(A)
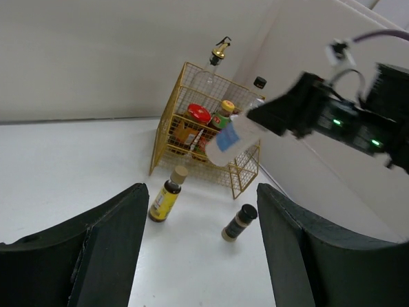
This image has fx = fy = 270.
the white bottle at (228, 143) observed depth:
19.8 in
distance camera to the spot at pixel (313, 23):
32.4 in
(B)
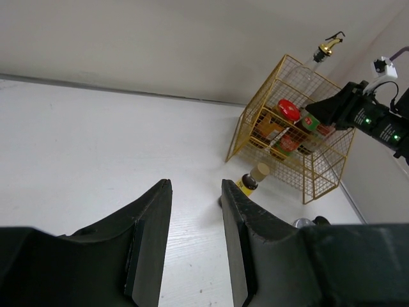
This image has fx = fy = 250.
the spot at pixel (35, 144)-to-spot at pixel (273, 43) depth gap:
9.1 in
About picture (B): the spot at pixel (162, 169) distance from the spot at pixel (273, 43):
18.3 in
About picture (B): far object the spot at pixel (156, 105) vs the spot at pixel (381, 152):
the spot at pixel (381, 152)
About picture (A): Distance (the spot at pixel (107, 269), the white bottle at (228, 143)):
16.6 in
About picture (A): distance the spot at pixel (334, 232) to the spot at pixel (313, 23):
35.8 in
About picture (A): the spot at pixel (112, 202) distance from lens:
4.4 in
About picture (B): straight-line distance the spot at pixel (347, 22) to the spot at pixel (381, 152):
15.9 in
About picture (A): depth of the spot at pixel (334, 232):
3.0 in
